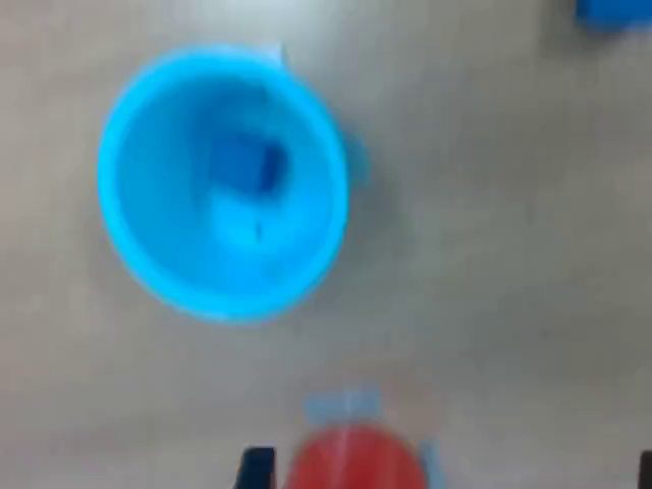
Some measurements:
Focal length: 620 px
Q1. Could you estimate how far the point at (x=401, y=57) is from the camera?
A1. 28.7 cm

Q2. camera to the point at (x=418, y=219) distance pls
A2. 30.8 cm

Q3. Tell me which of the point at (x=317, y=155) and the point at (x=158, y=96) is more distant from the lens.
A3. the point at (x=317, y=155)

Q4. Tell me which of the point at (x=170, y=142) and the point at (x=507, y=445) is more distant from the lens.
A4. the point at (x=507, y=445)

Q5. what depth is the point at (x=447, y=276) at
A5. 31.4 cm

